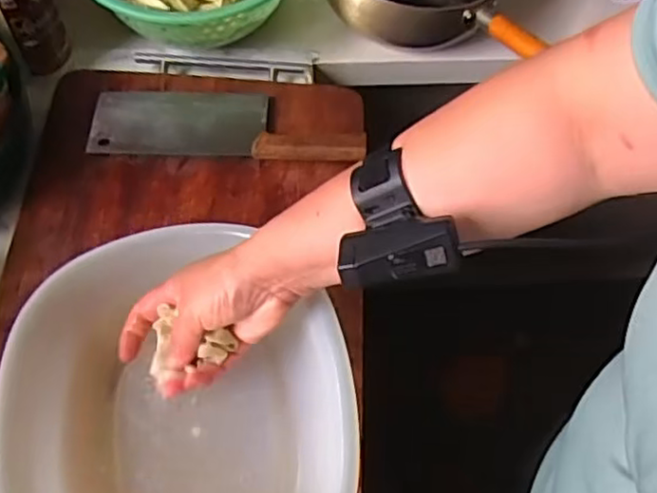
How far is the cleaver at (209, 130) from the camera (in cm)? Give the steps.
Edge pixels: (90, 126), (364, 135)
Physical span ≈ 29.6 cm
Span in the image = √((364 − 90)² + (135 − 126)²) = 274 px
Focal length ≈ 660 px
Distance from the camera = focal length × physical span ÷ span in the image = 660 × 29.6 ÷ 274 = 71.3 cm
